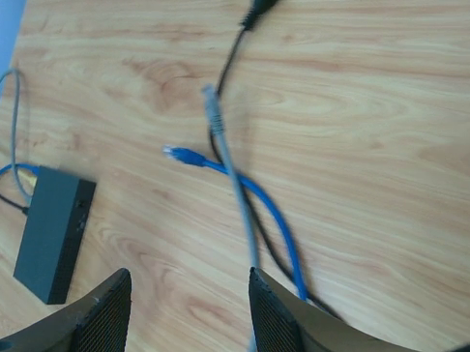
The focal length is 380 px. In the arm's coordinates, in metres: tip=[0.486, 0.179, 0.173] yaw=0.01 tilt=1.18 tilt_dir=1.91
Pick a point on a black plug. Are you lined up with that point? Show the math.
Black plug: pixel (253, 14)
Going straight down, the gripper lands at: (326, 290)
Gap right in the picture: about -0.036 m
Gap up in the picture: about 0.234 m
Picture right, in the arm's axes = (cos(yaw), sin(yaw)) = (cos(0.01), sin(0.01)) = (1.000, 0.010)
Picture up, in the arm's axes = (-sin(yaw), cos(yaw)) = (-0.010, 1.000)
Move = gap right * picture right + gap up * picture up = -0.036 * (1.000, 0.010) + 0.234 * (-0.010, 1.000) = (-0.038, 0.234) m
New position = tip + move = (0.486, 0.179) + (-0.038, 0.234) = (0.448, 0.413) m
Distance to move = sqrt((-0.038)^2 + 0.234^2) = 0.237 m
Lined up (within 0.02 m)? 0.237 >= 0.02, so no
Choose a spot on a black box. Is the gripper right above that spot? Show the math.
Black box: pixel (63, 196)
Going straight down, the gripper lands at: (326, 290)
Gap right in the picture: about -0.300 m
Gap up in the picture: about 0.120 m
Picture right, in the arm's axes = (cos(yaw), sin(yaw)) = (cos(0.01), sin(0.01)) = (1.000, 0.010)
Picture up, in the arm's axes = (-sin(yaw), cos(yaw)) = (-0.010, 1.000)
Move = gap right * picture right + gap up * picture up = -0.300 * (1.000, 0.010) + 0.120 * (-0.010, 1.000) = (-0.301, 0.117) m
New position = tip + move = (0.486, 0.179) + (-0.301, 0.117) = (0.185, 0.296) m
Distance to move = sqrt((-0.301)^2 + 0.117^2) = 0.323 m
Lined up (within 0.02 m)? 0.323 >= 0.02, so no
